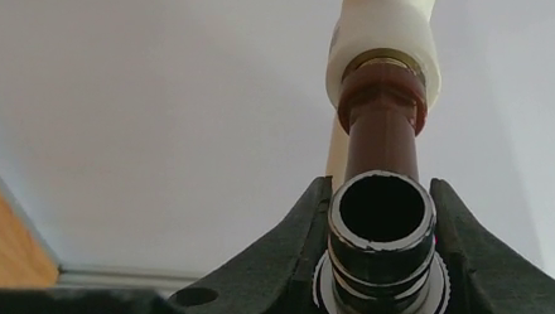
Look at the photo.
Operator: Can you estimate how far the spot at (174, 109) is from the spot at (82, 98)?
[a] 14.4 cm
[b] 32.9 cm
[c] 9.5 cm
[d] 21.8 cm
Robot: [c]
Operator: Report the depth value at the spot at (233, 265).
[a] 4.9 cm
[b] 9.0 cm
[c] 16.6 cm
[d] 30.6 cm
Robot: [b]
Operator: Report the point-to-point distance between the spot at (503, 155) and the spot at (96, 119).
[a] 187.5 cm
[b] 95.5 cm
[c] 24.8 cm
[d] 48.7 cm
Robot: [d]
